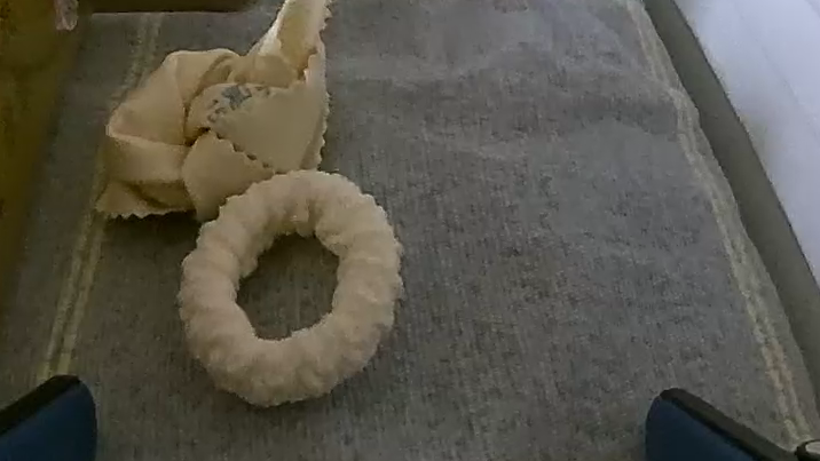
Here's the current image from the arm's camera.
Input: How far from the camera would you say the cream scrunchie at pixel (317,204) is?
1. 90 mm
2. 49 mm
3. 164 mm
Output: 3.
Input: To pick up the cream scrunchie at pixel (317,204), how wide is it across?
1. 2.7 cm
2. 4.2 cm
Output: 2.
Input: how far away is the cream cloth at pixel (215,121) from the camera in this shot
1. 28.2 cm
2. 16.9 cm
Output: 2.
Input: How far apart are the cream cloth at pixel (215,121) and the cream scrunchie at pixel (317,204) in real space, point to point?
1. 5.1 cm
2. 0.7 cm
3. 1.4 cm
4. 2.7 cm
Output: 4.
